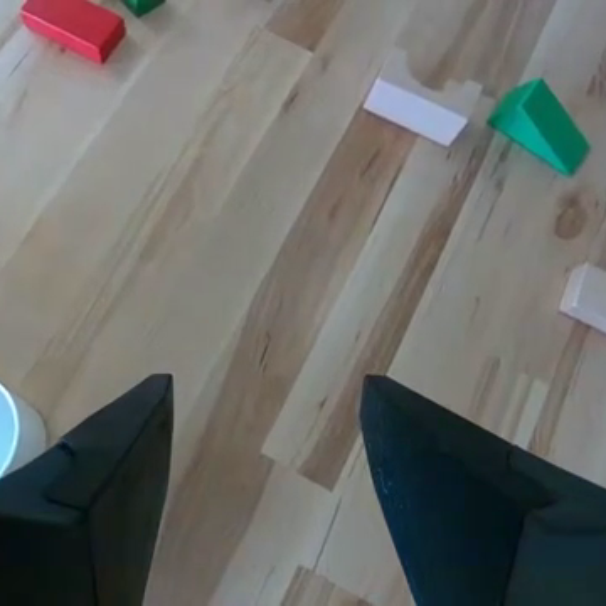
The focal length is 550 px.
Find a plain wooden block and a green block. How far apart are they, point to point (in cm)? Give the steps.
Plain wooden block: pixel (605, 302), depth ≈ 31.5 cm
Green block: pixel (531, 118), depth ≈ 33.9 cm
Offset across the image ≈ 11.9 cm
Depth offset = 33.9 - 31.5 = 2.4 cm
Distance = √(offset across the image² + depth offset²) = √(11.9² + 2.4²) = 12.1 cm
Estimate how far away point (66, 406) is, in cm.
29.7
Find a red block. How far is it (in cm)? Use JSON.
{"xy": [90, 34], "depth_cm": 34.5}
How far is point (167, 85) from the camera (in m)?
0.354
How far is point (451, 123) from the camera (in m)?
0.332
